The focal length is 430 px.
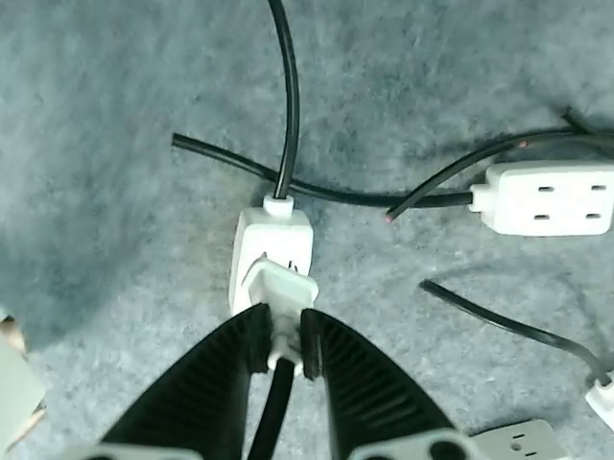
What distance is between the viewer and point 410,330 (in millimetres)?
220

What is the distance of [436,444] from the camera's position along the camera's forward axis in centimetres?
7.4

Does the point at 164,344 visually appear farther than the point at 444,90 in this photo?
Yes

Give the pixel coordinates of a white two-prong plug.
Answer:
(279, 292)

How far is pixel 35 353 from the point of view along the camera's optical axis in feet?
0.659

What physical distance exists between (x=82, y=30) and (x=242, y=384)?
0.449 feet

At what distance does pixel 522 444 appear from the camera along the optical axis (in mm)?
240

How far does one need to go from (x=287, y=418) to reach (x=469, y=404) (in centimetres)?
10.3

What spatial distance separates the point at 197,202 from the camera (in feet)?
0.600

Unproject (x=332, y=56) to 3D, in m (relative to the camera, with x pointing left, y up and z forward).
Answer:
(-0.005, 0.067, 0.165)

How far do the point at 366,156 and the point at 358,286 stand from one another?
6.3 centimetres

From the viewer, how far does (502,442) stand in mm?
244

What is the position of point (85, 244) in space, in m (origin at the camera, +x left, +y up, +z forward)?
(0.099, -0.006, 0.185)

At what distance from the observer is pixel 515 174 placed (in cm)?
17.8

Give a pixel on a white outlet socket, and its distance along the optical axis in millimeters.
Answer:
[271,241], 160 millimeters

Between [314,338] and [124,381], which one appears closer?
[314,338]

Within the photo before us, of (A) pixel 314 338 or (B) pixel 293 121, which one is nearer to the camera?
(A) pixel 314 338

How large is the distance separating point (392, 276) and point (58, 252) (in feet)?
0.487

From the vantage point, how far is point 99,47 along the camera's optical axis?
6.16 inches
